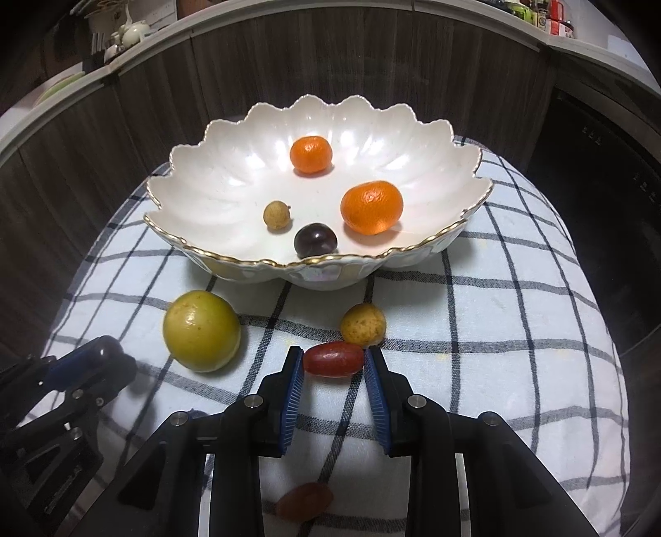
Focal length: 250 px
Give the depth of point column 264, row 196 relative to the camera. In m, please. 0.233 m, roughly.
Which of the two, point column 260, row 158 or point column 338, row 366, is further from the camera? That's point column 260, row 158.
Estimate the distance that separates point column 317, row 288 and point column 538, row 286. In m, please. Around 0.179 m.
